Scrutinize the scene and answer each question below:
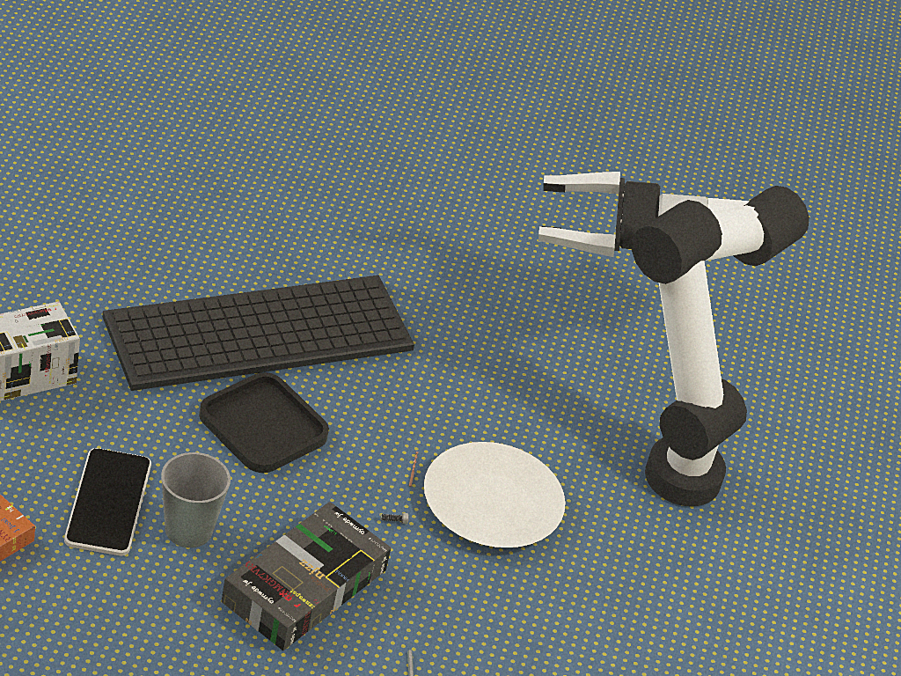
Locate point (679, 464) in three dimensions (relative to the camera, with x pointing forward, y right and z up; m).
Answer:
(2.686, 0.269, -0.148)

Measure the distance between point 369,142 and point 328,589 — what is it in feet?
2.763

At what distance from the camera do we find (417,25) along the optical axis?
333.3 centimetres

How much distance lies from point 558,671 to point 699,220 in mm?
522

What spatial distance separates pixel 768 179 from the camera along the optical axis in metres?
3.203

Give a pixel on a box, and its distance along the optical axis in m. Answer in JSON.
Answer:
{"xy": [305, 575], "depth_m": 2.471}

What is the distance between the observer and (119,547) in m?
2.498

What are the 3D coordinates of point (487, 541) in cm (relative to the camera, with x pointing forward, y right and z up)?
(258.4, 4.2, -23.0)

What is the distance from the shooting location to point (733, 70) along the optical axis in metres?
3.384

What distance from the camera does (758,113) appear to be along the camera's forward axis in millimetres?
3316

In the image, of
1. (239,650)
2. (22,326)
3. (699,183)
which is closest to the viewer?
(239,650)

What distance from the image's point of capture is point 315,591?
8.059ft

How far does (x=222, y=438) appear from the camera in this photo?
264.8 cm

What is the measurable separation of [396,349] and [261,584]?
1.492 feet

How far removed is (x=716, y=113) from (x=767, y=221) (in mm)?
689

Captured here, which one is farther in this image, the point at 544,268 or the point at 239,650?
the point at 544,268

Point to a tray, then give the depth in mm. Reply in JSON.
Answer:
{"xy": [263, 422], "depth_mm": 2682}

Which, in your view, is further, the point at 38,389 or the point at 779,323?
the point at 779,323

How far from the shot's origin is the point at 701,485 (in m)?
2.683
